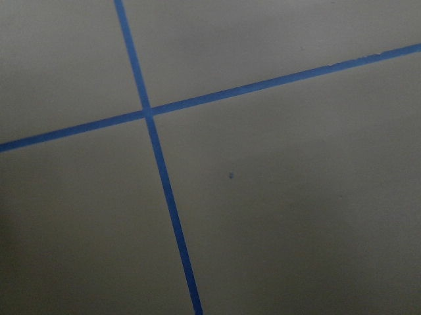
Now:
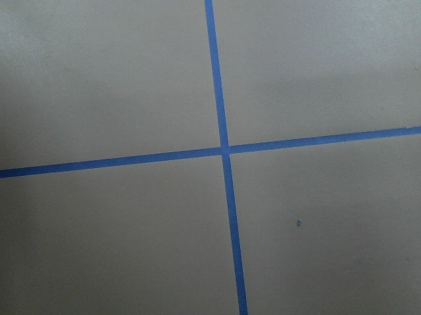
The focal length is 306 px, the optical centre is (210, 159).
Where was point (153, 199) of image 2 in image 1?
[81, 173]
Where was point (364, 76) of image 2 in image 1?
[280, 17]
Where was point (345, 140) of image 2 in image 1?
[268, 86]
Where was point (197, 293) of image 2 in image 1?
[139, 258]
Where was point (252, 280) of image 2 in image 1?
[191, 237]
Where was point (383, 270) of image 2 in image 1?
[317, 208]
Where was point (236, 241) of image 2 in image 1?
[171, 202]
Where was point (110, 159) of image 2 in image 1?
[29, 138]
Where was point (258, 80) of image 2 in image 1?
[172, 34]
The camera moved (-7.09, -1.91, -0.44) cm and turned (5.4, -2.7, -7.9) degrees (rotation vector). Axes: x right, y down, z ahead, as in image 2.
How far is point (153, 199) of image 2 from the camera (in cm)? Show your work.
Same point in image 1: (81, 173)
Lens distortion: small
With the camera's turn undone = (81, 173) rotated by (-5.4, 2.7, 7.9) degrees = (94, 185)
Shift in x = 94 − 153 = -59 px
Pixels from centre = 94 − 210 = -116 px
Depth = (focal length × move right − pixels from centre × move ahead) ÷ shift = (306 × (-7.09) − (-116) × (-0.44)) ÷ (-59) = (-2169.54 − 51.04) ÷ (-59) = -2220.58 ÷ (-59) = 37.6 cm
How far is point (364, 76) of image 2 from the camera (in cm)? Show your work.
Same point in image 1: (280, 17)
Lens distortion: small
With the camera's turn undone = (280, 17) rotated by (-5.4, 2.7, 7.9) degrees = (309, 61)
Shift in x = 309 − 364 = -55 px
Pixels from centre = 309 − 210 = 99 px
Depth = (focal length × move right − pixels from centre × move ahead) ÷ shift = (306 × (-7.09) − 99 × (-0.44)) ÷ (-55) = (-2169.54 − (-43.56)) ÷ (-55) = -2125.98 ÷ (-55) = 38.7 cm
